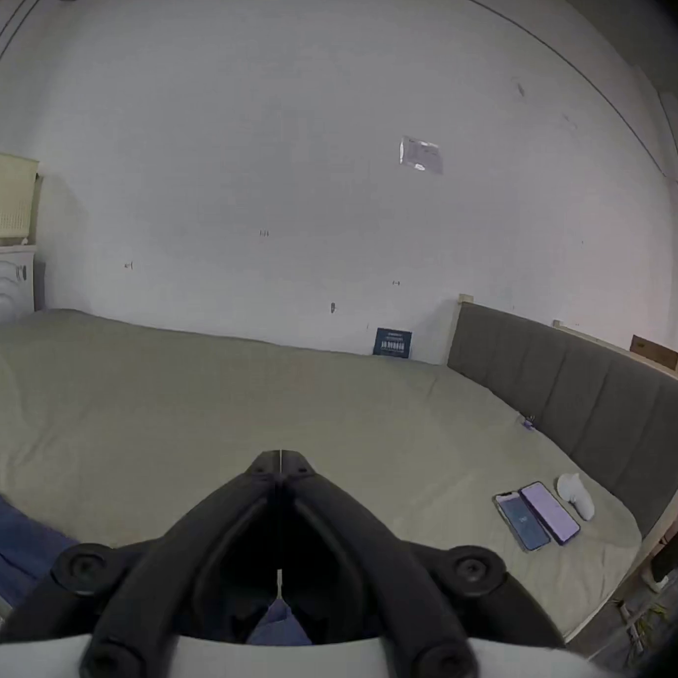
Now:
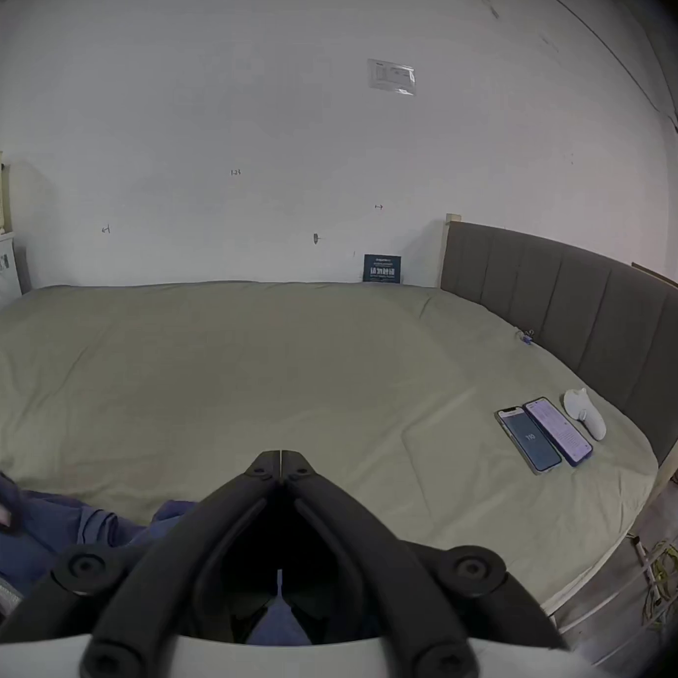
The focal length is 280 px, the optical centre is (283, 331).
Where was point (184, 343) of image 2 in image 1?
[200, 401]
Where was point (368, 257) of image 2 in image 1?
[380, 331]
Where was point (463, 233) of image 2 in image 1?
[474, 315]
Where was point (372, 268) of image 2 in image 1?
[383, 342]
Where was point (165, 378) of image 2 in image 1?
[182, 437]
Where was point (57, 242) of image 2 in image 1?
[78, 266]
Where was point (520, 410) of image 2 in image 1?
[516, 494]
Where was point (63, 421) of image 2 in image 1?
[75, 464]
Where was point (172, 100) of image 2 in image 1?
[213, 149]
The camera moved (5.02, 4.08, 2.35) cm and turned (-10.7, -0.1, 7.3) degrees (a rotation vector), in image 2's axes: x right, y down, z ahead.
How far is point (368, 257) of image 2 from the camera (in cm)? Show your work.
Match in image 1: (380, 331)
Lens distortion: small
Corrected for the turn = (380, 331) rotated by (10.7, 0.1, -7.3) degrees = (378, 265)
Disparity in x = 378 - 368 = 10 px
Pixels from centre = 378 - 283 = 95 px
Depth = (focal length · move right - pixels from centre · move ahead) / disparity = (280 · 5.02 - 95 · 2.35) / 10 = (1405.6 - 223.25) / 10 = 1182.35 / 10 = 118.2 cm
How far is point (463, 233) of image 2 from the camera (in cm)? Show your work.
Match in image 1: (474, 315)
Lens distortion: too large to triangulate
Depth by eye ≈ 92.6 cm
